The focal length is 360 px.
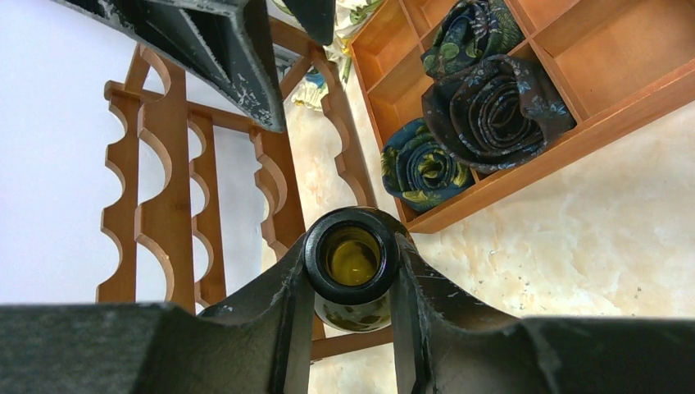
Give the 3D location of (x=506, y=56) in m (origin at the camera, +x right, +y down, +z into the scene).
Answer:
(0.113, -0.104, 0.261)

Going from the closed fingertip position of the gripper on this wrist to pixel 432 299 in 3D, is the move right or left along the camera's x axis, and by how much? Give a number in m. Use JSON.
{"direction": "right", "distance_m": 0.018}

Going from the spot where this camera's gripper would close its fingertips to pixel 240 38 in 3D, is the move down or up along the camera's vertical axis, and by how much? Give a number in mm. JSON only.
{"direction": "up", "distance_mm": 77}

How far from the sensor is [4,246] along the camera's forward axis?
1.498 ft

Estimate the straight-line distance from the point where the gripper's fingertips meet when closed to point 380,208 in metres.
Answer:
0.293

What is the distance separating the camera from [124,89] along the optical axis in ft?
1.686

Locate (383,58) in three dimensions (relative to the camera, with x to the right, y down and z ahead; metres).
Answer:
(0.039, -0.181, 0.463)

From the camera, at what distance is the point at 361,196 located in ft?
1.441

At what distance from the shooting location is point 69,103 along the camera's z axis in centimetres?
51.4

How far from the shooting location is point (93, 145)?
0.528 m

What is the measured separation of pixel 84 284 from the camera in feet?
1.656

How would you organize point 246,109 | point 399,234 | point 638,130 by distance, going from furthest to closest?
point 638,130 → point 246,109 → point 399,234

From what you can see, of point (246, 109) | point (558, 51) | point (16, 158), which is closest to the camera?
point (246, 109)

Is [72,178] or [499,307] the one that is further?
[72,178]

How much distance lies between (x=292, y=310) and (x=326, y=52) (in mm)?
510

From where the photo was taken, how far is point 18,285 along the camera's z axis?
1.512ft

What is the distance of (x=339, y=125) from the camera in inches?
18.93

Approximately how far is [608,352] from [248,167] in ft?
2.215

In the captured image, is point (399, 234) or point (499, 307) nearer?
point (399, 234)

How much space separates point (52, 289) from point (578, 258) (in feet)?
2.066

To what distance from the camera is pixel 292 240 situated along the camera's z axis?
1.102 feet

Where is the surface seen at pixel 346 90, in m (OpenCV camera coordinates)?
(-0.010, -0.156, 0.521)

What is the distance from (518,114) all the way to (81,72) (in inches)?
23.89

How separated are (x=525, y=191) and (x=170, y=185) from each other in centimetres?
30.1

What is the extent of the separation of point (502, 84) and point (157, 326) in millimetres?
312

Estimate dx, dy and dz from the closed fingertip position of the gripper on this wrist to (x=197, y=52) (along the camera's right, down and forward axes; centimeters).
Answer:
(-6.9, -8.3, 0.6)

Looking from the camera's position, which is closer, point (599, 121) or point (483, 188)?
point (599, 121)
